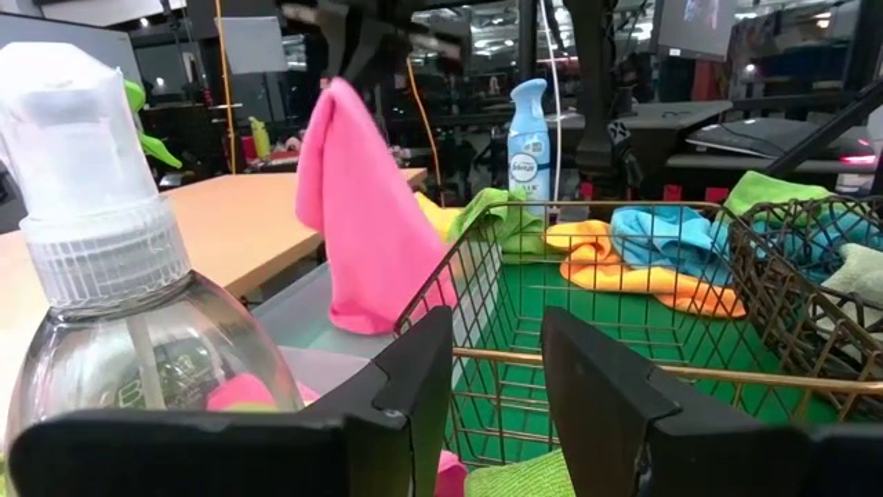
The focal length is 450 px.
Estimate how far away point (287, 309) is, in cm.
45.6
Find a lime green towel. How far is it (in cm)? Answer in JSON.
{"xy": [516, 227], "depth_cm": 61.0}
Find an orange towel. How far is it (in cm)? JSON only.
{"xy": [596, 271], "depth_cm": 55.6}
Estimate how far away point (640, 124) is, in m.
1.005
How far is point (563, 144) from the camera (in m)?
1.110
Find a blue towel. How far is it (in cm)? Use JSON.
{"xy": [667, 236], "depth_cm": 51.0}
